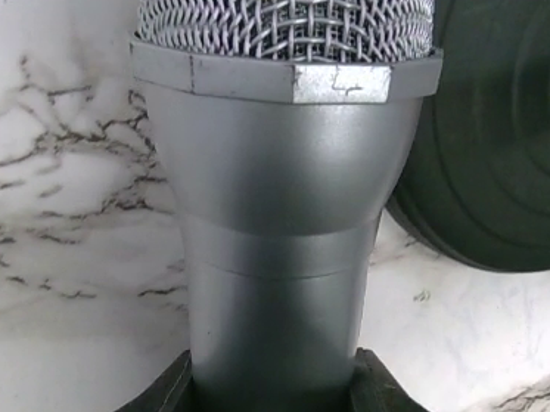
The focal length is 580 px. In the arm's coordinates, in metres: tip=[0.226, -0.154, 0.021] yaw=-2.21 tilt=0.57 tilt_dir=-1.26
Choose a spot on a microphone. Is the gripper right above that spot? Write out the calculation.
Microphone: at (288, 59)
Spot straight below the gripper: (281, 364)
Gap right in the picture: about -0.012 m
Gap up in the picture: about 0.075 m
Picture right, in the arm's axes = (cos(yaw), sin(yaw)) = (cos(-2.21), sin(-2.21)) = (-0.597, -0.803)
Picture up, in the arm's axes = (-sin(yaw), cos(yaw)) = (0.803, -0.597)
Move = gap right * picture right + gap up * picture up = -0.012 * (-0.597, -0.803) + 0.075 * (0.803, -0.597) = (0.067, -0.035) m
Goal = tip + move = (0.226, -0.154) + (0.067, -0.035) = (0.293, -0.189) m
Distance to move = sqrt(0.067^2 + (-0.035)^2) = 0.076 m
Lined up (within 0.02 m)? 0.076 >= 0.02, so no
